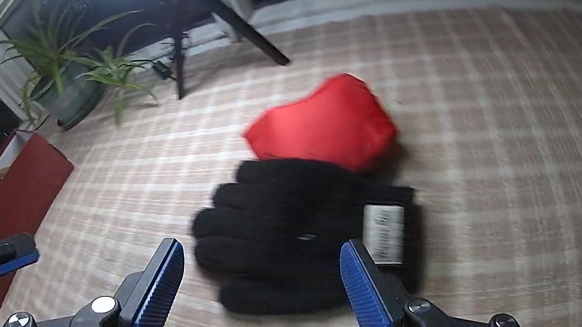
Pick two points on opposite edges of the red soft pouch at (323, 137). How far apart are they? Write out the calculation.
Physical size ≈ 9.6 cm
Opposite edges: (282, 159), (382, 106)
Apparent size = √((382 - 282)² + (159 - 106)²) = 113 px
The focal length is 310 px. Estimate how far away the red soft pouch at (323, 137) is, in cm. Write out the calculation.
Depth = focal length × physical size / apparent size = 310 × 9.6 / 113 = 26.3 cm
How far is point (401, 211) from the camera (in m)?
0.192
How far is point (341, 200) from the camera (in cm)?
21.6
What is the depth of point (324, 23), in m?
0.426
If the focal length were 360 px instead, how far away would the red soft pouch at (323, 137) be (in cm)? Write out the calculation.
Depth = focal length × physical size / apparent size = 360 × 9.6 / 113 = 30.6 cm
